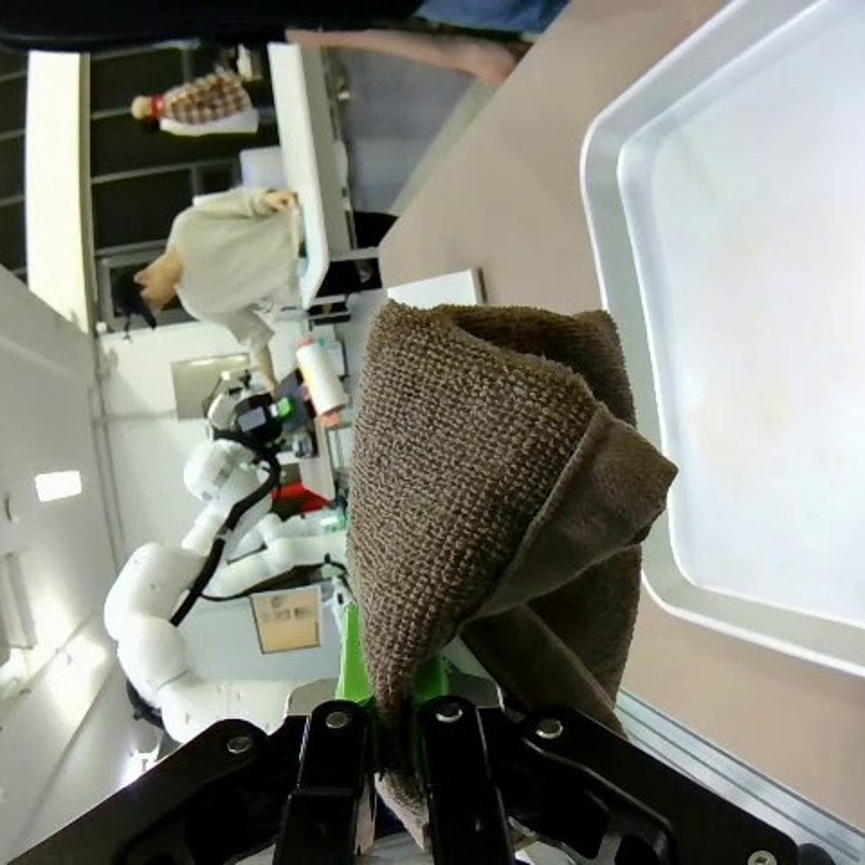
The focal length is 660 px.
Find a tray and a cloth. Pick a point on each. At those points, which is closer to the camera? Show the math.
Tray: pixel (766, 172), depth ≈ 30.0 cm
Cloth: pixel (509, 487), depth ≈ 10.5 cm
Depths: 10.5 < 30.0
Answer: cloth
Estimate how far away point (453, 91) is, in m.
2.816
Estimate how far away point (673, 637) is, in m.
0.471
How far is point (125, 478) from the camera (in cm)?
578.7
